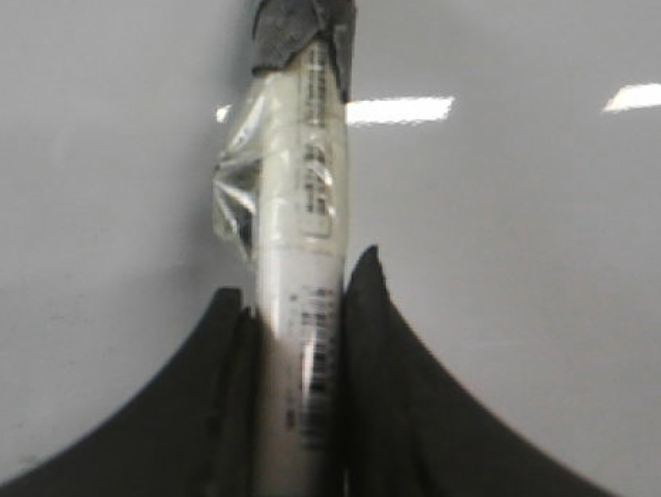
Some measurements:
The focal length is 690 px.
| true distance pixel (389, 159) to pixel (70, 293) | 7.8 centimetres |
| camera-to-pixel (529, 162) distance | 17.2 centimetres |
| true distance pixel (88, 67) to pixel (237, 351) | 8.0 centimetres |
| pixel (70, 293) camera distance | 15.1 centimetres |
